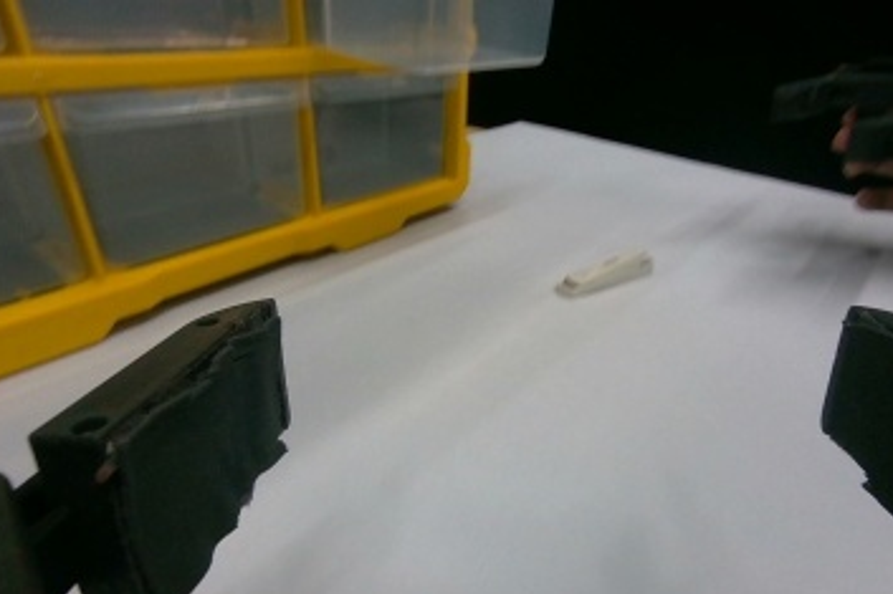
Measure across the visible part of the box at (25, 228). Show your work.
Actual span ≈ 8.1 cm
Edges: (25, 102), (25, 297)
Apparent span = 297 - 102 = 195 px
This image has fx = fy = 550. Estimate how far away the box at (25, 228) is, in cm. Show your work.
Depth = focal length × actual span / apparent span = 550 × 8.1 / 195 = 22.8 cm
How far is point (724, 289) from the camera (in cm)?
35.3
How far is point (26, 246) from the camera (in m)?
0.229
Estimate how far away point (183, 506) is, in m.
0.065
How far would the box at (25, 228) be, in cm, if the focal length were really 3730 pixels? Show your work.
Depth = focal length × actual span / apparent span = 3730 × 8.1 / 195 = 154.9 cm
